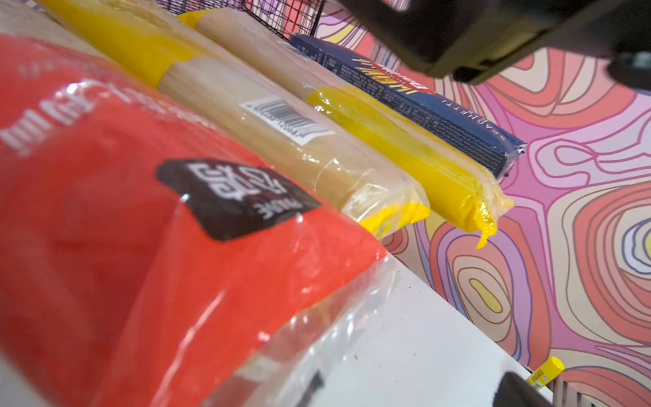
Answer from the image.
How far does the spot at pixel <404, 94> lie from the point of view of this shot? Tell me briefly. Roughly 30.0cm.
Depth reading at the spot at pixel <355, 129>? Tell me briefly. The camera is 21.1cm from the spot at pixel <355, 129>.
quick check: the spot at pixel <253, 86> or the spot at pixel <565, 163> closer to cam? Tell me briefly. That would be the spot at pixel <253, 86>.
For the log: distance between the spot at pixel <355, 129> and the spot at pixel <253, 86>? Tell me briefly. About 7.6cm.
The spot at pixel <400, 161> or the spot at pixel <452, 242>: which one is farther away from the camera? Tell me briefly. The spot at pixel <452, 242> is more distant.
